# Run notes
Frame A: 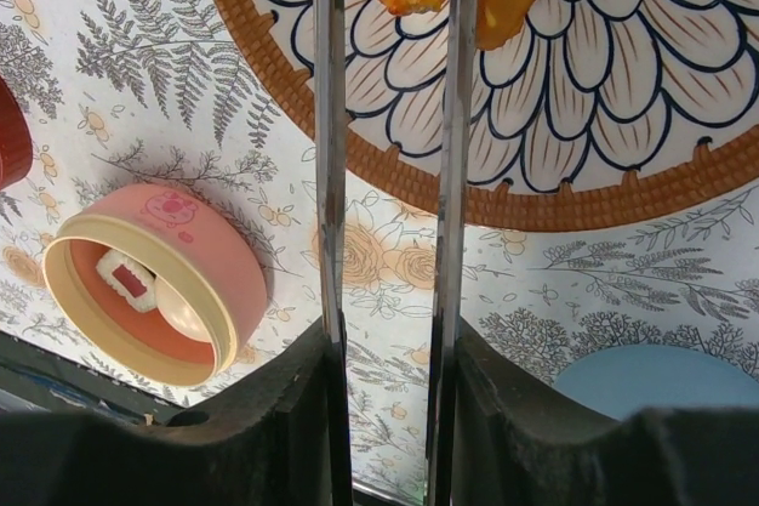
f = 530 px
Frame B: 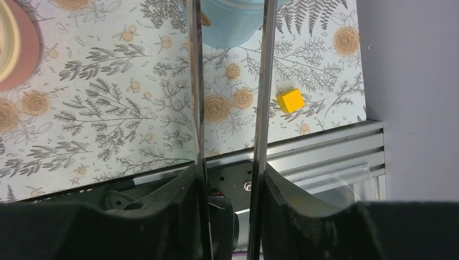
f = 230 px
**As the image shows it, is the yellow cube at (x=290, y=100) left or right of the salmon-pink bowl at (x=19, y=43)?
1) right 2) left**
1

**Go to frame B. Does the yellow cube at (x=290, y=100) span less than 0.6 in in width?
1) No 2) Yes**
1

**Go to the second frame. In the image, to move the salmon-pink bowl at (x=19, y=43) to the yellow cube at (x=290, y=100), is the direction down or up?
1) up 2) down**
2

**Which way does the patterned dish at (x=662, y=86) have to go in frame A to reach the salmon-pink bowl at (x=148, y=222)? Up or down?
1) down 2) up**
1

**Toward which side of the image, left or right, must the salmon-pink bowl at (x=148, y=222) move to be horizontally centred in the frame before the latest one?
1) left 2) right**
2

